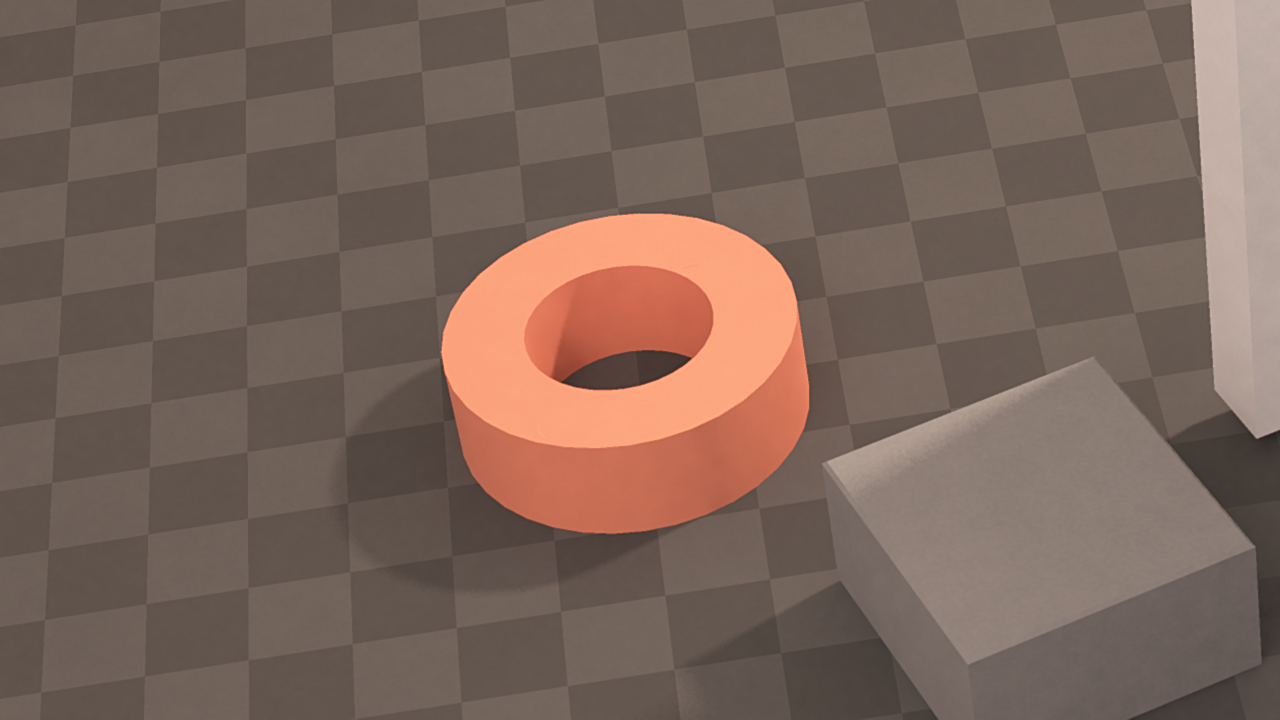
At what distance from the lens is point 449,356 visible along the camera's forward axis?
2.186 ft

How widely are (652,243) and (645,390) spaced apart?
0.038 m

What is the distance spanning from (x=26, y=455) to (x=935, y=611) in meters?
0.180

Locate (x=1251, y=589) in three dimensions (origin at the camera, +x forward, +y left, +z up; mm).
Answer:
(602, -92, -35)

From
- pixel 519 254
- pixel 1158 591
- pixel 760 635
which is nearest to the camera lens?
pixel 1158 591

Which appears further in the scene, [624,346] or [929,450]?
[624,346]

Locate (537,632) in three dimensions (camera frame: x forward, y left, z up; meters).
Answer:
(0.641, 0.016, -0.044)

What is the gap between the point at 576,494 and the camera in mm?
652

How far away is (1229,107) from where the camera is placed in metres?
0.605

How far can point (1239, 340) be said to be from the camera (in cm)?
63.6

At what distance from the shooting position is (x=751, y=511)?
25.80 inches

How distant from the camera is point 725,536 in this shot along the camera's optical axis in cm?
65.2

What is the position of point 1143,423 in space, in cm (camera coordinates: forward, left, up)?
(62.0, -7.8, -1.0)

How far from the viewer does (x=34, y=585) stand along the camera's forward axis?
2.185ft

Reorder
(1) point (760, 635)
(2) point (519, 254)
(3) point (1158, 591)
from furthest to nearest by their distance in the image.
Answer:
(2) point (519, 254) → (1) point (760, 635) → (3) point (1158, 591)

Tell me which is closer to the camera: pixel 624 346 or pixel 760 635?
pixel 760 635

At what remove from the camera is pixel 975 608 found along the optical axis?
59.4 centimetres

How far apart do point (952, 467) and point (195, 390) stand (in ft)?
0.492

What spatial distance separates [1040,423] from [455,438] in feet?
0.360

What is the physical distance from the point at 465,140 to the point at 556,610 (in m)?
0.129

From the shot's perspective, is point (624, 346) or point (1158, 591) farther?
point (624, 346)

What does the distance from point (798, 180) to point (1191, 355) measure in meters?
0.087

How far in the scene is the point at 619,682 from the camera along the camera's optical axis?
0.630 meters
